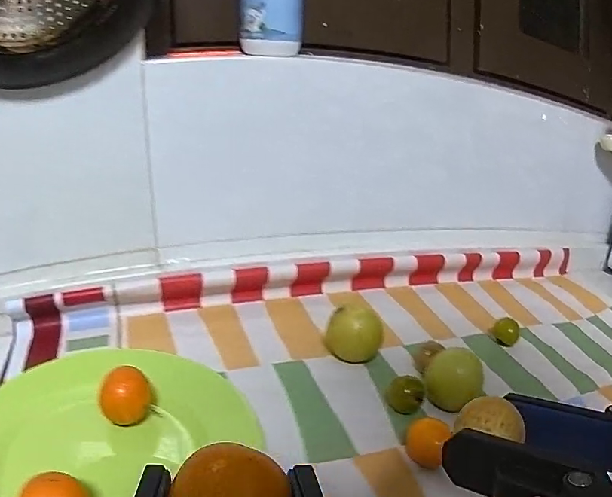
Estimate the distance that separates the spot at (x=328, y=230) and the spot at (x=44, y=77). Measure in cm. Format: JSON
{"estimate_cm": 32.4}
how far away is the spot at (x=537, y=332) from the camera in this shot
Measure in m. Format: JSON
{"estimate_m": 0.471}
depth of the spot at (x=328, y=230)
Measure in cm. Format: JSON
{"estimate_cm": 50.7}
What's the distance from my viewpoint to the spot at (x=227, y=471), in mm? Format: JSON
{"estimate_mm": 93}
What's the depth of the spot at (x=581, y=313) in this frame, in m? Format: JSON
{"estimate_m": 0.531}
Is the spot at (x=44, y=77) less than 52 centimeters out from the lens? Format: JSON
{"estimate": true}
